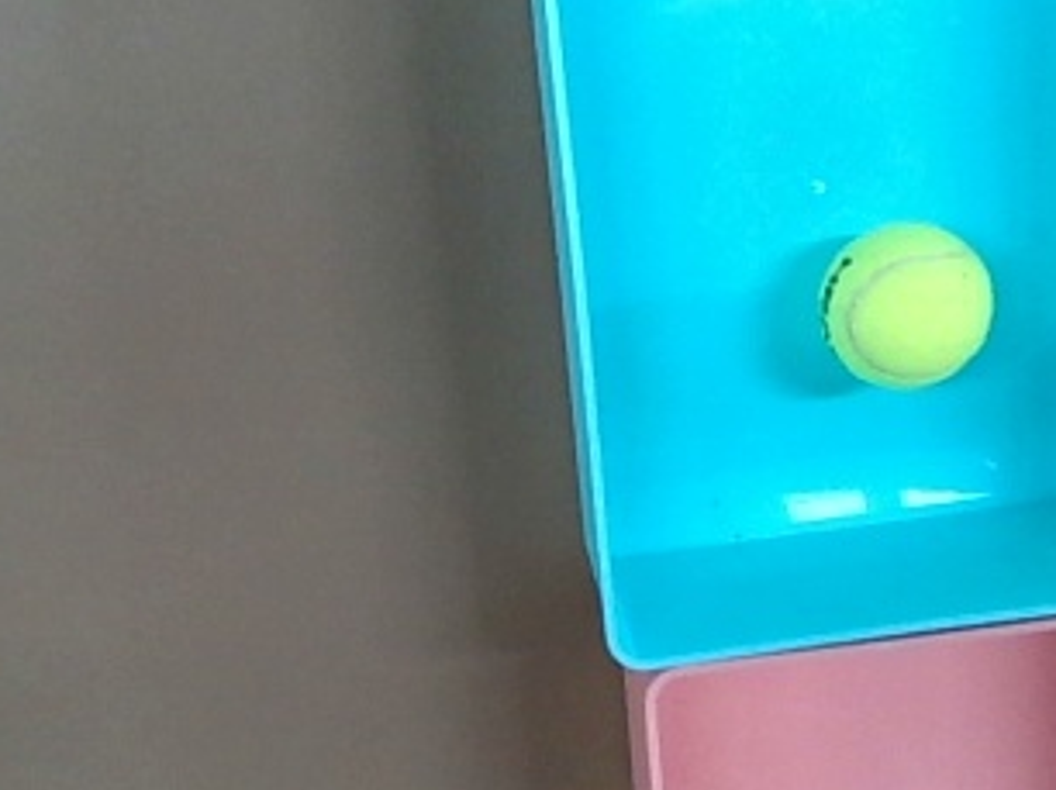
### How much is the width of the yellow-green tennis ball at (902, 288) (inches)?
Approx. 2.5 inches

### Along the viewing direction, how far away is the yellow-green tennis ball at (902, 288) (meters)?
Approx. 0.517 meters

